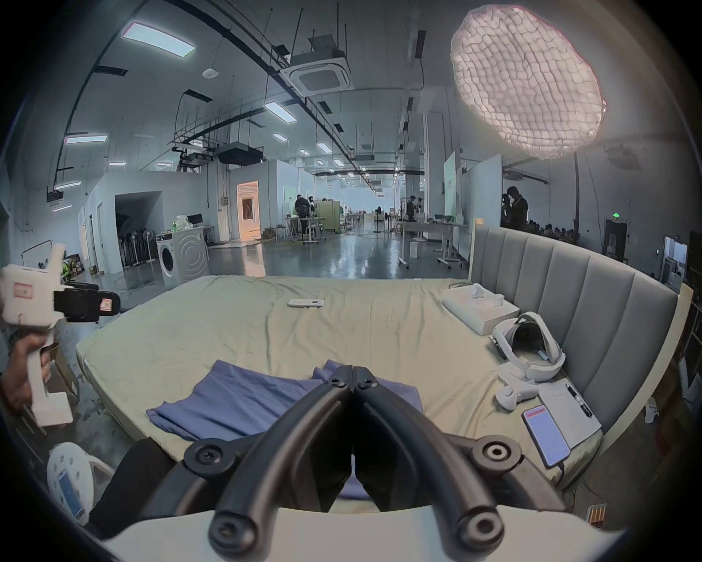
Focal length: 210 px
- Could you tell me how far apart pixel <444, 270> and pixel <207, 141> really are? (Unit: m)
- 8.459 m
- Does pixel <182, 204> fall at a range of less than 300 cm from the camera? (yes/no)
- no
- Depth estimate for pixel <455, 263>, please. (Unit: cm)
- 360.2 cm
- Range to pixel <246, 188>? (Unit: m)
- 6.849 m
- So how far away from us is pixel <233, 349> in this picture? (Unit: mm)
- 571 mm
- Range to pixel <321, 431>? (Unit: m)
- 0.062 m
